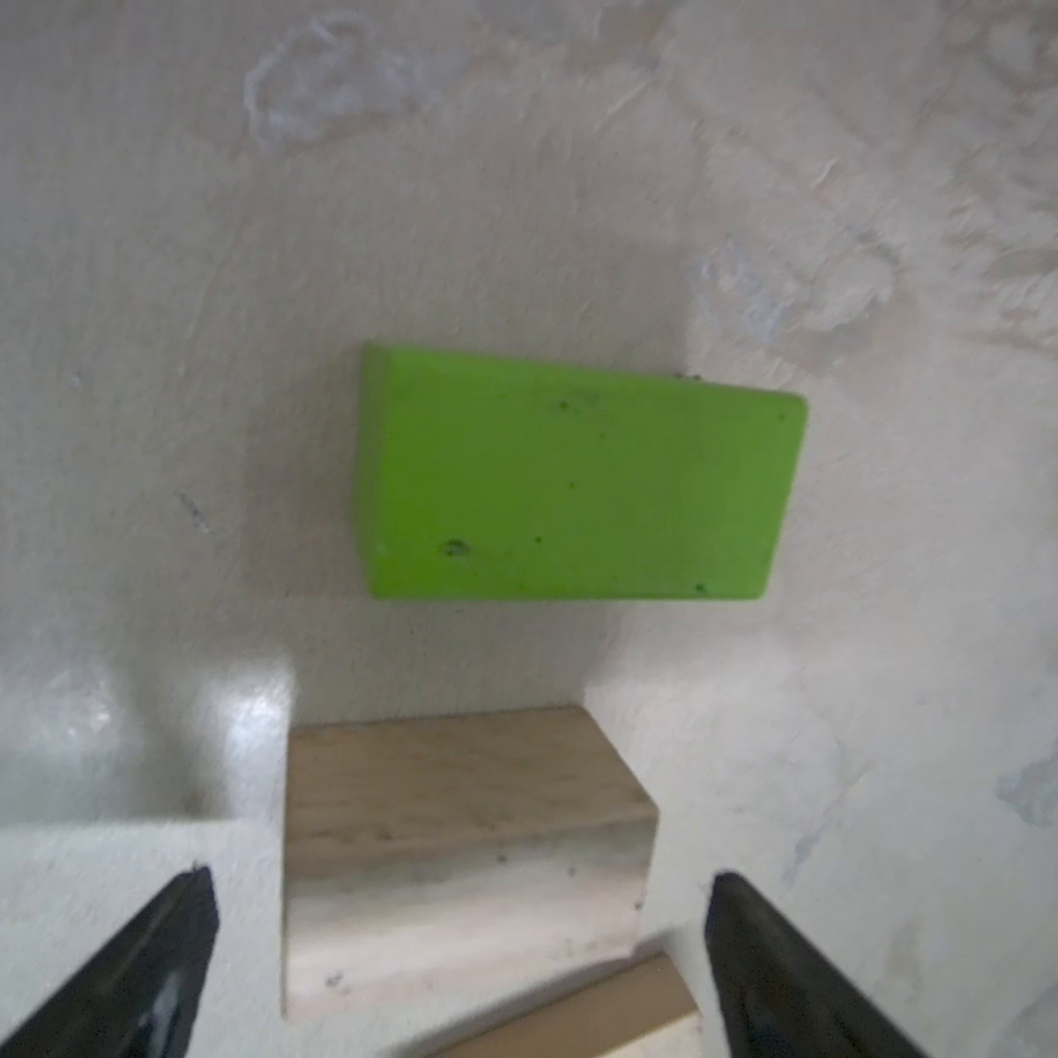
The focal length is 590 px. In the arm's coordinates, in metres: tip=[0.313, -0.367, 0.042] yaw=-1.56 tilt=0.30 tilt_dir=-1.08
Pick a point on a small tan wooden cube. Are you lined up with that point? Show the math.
Small tan wooden cube: at (468, 831)
Where the gripper would land: (456, 853)
Offset right in the image ≈ 0.002 m
Offset up in the image ≈ 0.004 m
Image right, in the arm's axes = (cos(yaw), sin(yaw)) = (cos(-1.56), sin(-1.56)) = (0.011, -1.000)
Image up, in the arm's axes = (-sin(yaw), cos(yaw)) = (1.000, 0.011)
Move = offset right * image right + offset up * image up = 0.002 * (0.011, -1.000) + 0.004 * (1.000, 0.011) = (0.004, -0.002) m
New position = tip + move = (0.313, -0.367) + (0.004, -0.002) = (0.317, -0.369) m
Length of the move = sqrt(0.004^2 + (-0.002)^2) = 0.004 m
Lined up (within 0.02 m)? 0.004 < 0.02, so yes
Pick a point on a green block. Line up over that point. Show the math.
Green block: at (544, 479)
Where the gripper would land: (456, 853)
Offset right in the image ≈ 0.011 m
Offset up in the image ≈ 0.058 m
Image right, in the arm's axes = (cos(yaw), sin(yaw)) = (cos(-1.56), sin(-1.56)) = (0.011, -1.000)
Image up, in the arm's axes = (-sin(yaw), cos(yaw)) = (1.000, 0.011)
Move = offset right * image right + offset up * image up = 0.011 * (0.011, -1.000) + 0.058 * (1.000, 0.011) = (0.058, -0.010) m
New position = tip + move = (0.313, -0.367) + (0.058, -0.010) = (0.371, -0.377) m
Length of the move = sqrt(0.058^2 + (-0.010)^2) = 0.059 m
Lined up already (within 0.02 m)? 0.059 >= 0.02, so no
